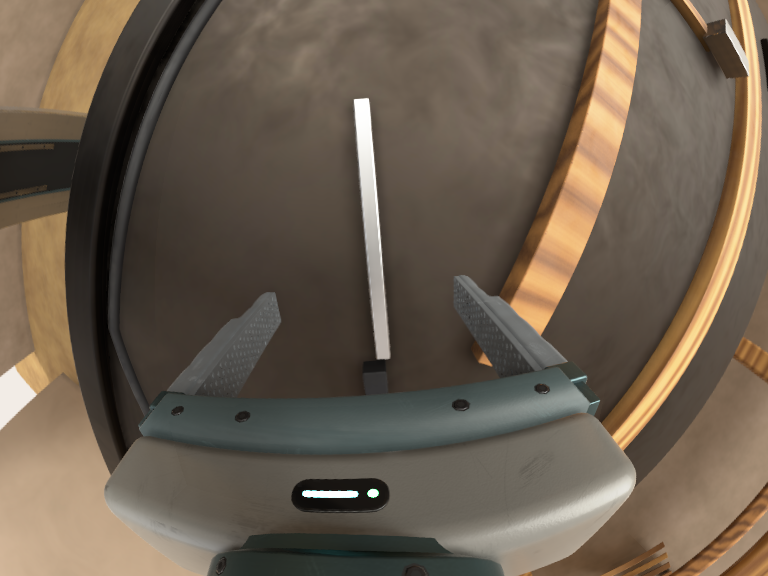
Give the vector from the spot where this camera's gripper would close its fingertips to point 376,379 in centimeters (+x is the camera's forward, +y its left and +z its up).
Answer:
(5.0, -0.7, -7.5)

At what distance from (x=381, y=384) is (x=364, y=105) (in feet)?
0.78

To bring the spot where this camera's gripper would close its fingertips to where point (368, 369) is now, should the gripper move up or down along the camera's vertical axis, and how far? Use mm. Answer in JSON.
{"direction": "down", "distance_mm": 66}

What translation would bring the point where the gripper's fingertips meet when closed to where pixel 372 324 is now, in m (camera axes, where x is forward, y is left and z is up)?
(0.056, -0.003, -0.025)

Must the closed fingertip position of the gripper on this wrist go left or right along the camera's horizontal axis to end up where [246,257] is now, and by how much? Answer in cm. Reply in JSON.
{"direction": "left", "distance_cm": 10.8}

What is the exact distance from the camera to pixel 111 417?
280mm

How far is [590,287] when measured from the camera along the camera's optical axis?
0.26 m

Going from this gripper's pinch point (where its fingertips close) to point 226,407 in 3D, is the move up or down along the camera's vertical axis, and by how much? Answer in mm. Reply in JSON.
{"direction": "down", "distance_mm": 26}

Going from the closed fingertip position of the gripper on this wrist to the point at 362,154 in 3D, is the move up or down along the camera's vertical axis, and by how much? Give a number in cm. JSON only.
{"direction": "up", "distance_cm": 10.8}

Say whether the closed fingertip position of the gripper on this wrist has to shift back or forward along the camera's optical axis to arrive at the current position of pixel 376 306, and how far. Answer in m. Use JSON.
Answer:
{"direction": "forward", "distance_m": 0.032}

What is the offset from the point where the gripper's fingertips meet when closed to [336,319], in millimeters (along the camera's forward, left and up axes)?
(53, 29, -20)

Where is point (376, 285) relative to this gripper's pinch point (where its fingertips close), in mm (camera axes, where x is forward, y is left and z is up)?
(26, -8, 10)

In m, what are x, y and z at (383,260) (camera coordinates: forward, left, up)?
(0.245, 0.000, 0.023)

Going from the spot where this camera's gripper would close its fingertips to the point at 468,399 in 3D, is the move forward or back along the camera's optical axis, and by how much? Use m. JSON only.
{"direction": "back", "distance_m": 0.137}

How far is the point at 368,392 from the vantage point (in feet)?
0.86

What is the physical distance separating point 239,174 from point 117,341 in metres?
0.27

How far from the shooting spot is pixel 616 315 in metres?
0.28

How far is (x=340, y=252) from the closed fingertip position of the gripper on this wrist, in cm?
5.5

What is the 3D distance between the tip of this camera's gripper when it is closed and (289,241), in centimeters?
8.6

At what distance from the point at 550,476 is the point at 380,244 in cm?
19.8
